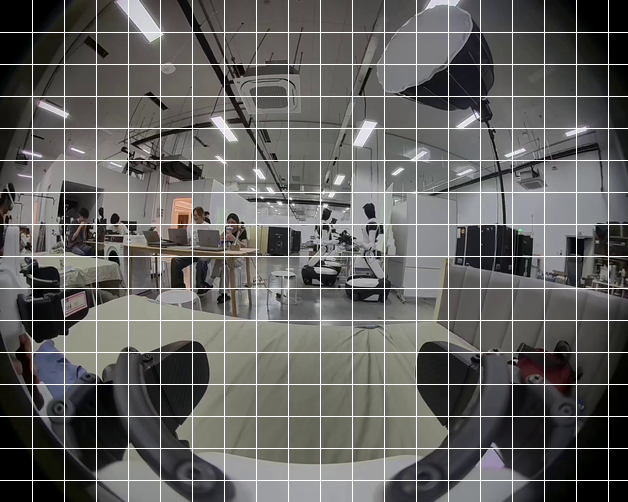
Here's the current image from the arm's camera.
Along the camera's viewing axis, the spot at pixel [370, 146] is 5.5 m out.
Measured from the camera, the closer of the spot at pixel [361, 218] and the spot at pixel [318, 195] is the spot at pixel [361, 218].
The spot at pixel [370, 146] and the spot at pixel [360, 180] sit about 1.3 m from each other.
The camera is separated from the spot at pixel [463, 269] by 0.7 m.
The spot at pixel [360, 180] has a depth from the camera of 5.6 m.
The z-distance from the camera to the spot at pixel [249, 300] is 2.3 m.
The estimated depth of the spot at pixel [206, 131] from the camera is 5.3 m.
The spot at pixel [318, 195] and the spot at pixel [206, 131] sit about 5.6 m from each other.
